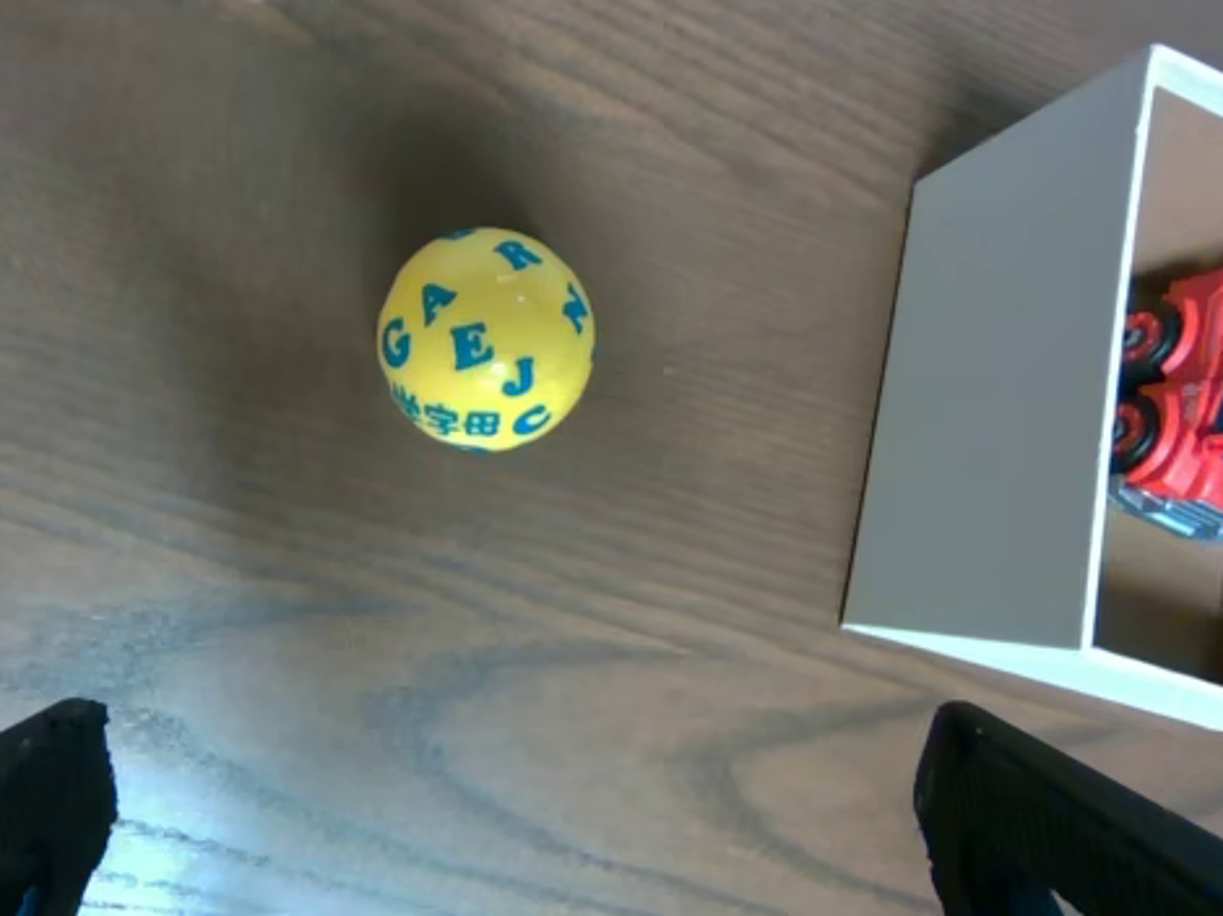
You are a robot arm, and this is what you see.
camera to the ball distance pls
22.7 cm

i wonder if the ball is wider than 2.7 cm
yep

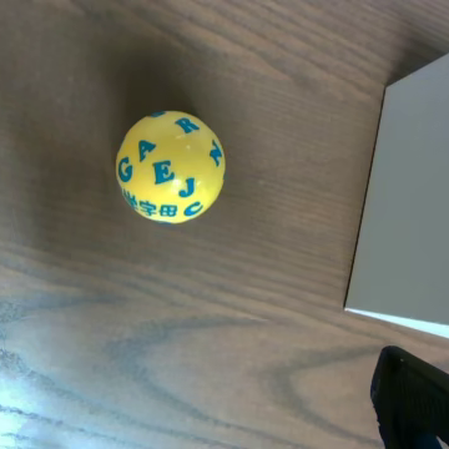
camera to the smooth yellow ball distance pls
21.5 cm

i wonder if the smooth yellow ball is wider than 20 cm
nope

